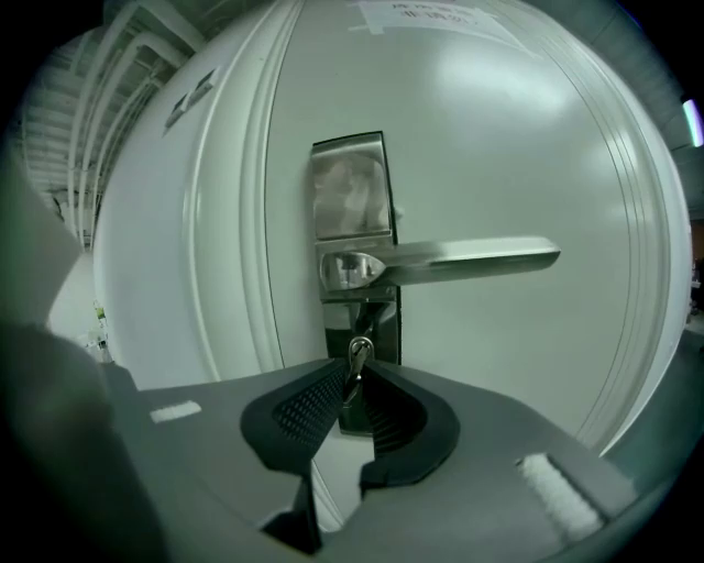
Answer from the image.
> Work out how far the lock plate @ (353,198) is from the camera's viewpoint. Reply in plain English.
The lock plate @ (353,198) appears at a camera distance of 12.4 cm.
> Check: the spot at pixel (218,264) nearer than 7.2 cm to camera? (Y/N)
N
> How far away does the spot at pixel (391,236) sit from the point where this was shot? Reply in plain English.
The picture puts the spot at pixel (391,236) at a depth of 12.3 cm.
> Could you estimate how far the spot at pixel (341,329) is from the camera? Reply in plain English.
The picture puts the spot at pixel (341,329) at a depth of 13.8 cm.
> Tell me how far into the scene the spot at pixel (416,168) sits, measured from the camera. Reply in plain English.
In camera coordinates, the spot at pixel (416,168) has a depth of 11.7 cm.
